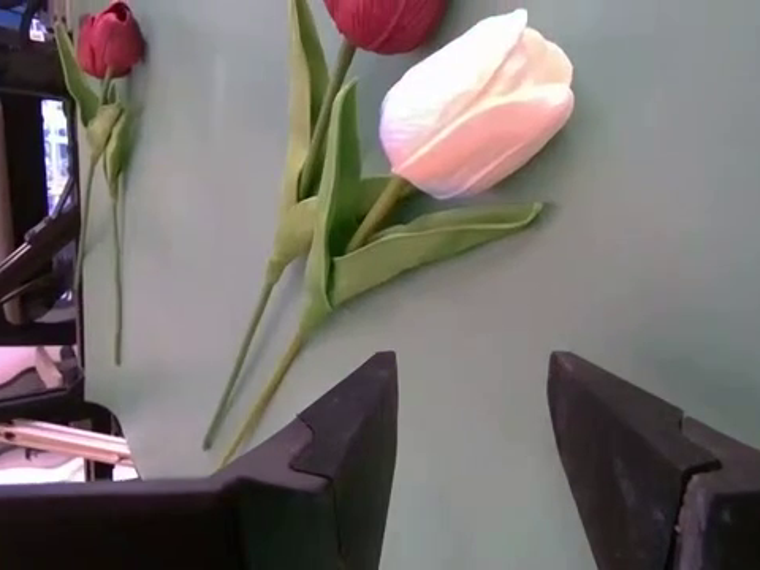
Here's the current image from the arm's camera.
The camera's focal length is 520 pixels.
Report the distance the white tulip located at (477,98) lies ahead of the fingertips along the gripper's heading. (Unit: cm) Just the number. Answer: 2.0
